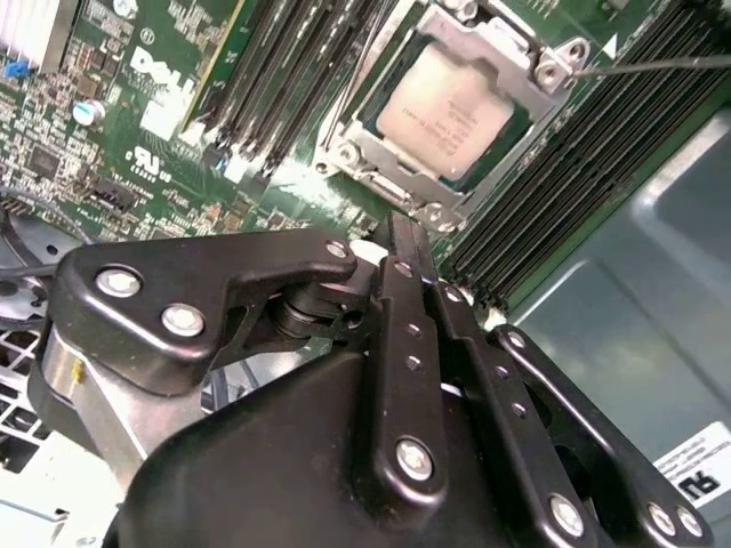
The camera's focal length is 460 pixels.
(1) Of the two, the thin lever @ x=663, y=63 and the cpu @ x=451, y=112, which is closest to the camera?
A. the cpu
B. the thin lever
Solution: B. the thin lever
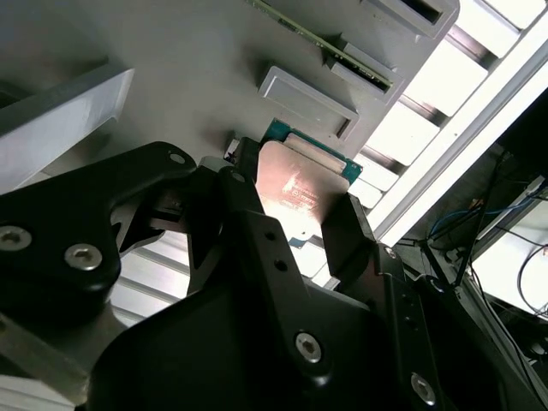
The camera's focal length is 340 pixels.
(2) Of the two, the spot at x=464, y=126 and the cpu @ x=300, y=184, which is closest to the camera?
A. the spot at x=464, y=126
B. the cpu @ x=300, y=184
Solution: B. the cpu @ x=300, y=184
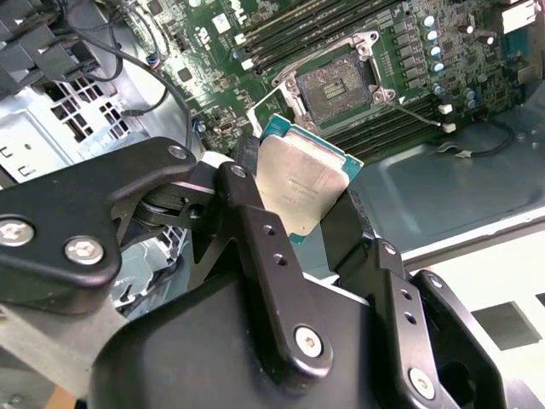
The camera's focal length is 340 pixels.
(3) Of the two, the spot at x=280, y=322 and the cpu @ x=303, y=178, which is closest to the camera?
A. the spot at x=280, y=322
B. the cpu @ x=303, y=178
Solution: A. the spot at x=280, y=322
